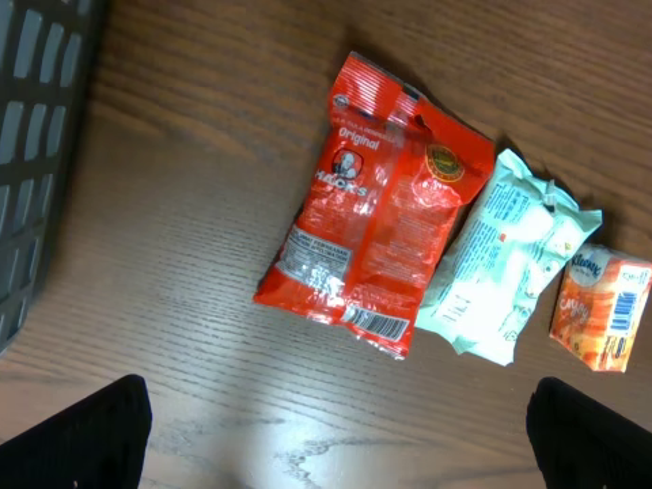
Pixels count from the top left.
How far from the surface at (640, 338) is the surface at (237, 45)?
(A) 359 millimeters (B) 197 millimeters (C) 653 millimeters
A
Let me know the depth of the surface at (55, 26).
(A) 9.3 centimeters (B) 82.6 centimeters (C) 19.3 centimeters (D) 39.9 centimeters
C
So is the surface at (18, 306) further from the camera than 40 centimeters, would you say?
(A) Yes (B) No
B
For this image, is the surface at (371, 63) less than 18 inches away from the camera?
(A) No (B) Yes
B
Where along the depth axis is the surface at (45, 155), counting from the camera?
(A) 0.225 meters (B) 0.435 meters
A
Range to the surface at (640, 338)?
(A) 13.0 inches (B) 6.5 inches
A
